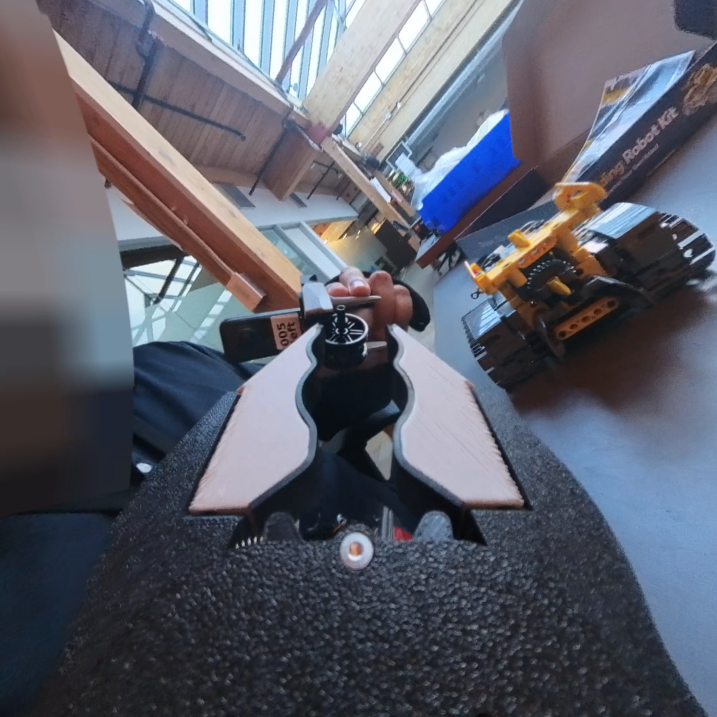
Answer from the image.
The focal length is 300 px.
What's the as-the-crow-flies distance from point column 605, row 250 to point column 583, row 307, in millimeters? approximately 38mm
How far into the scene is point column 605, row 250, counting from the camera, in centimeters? approximately 19.9cm
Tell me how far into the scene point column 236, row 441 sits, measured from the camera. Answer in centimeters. approximately 7.7cm
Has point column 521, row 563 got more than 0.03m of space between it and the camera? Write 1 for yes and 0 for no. 1
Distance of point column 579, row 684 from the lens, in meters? approximately 0.039m
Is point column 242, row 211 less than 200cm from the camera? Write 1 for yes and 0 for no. 0
